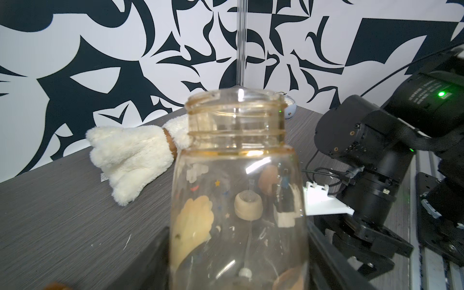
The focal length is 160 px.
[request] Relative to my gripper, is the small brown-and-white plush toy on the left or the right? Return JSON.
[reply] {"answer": "left"}
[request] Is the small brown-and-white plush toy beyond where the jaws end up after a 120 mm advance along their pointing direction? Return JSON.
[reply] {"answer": true}
